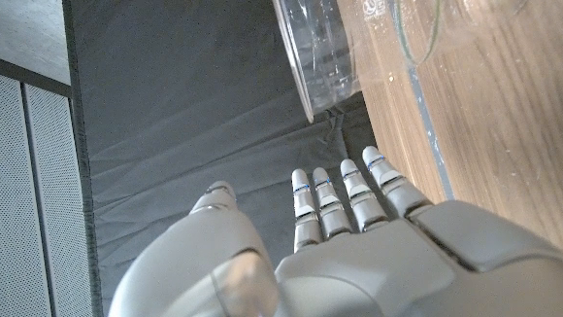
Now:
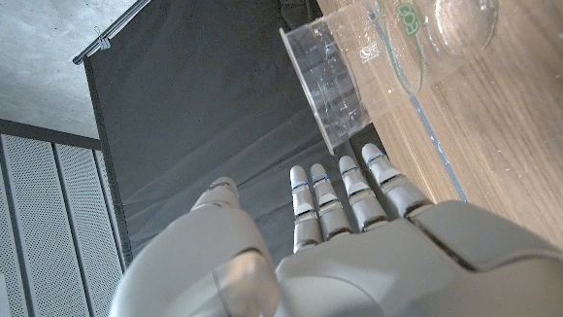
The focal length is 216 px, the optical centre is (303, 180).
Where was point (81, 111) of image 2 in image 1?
[57, 52]
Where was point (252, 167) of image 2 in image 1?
[235, 142]
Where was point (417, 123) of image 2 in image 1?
[416, 115]
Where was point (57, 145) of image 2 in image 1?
[27, 85]
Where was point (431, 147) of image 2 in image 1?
[426, 144]
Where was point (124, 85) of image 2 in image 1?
[105, 28]
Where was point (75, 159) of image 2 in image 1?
[46, 104]
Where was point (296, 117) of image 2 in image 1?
[287, 96]
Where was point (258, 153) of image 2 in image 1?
[244, 127]
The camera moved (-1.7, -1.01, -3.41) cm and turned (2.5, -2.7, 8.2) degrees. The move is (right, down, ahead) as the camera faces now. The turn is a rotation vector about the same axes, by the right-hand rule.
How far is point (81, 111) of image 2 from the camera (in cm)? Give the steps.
Match in image 1: (57, 52)
Lens distortion: small, but non-square pixels can throw off triangulation
Depth by eye ≈ 124.1 cm
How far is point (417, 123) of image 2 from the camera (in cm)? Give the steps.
Match in image 1: (416, 115)
Lens distortion: small
Without the rotation = (416, 115) rotated by (-2.5, 2.7, -8.2) degrees = (418, 107)
Disparity in y = 107 − 123 = -16 px
Pixels from centre = 107 − 180 = -73 px
Depth = (focal length × move down − pixels from centre × move ahead) ÷ disparity = (216 × (-1.01) − (-73) × (-3.41)) ÷ (-16) = (-218.16 − 248.93) ÷ (-16) = -467.09 ÷ (-16) = 29.2 cm
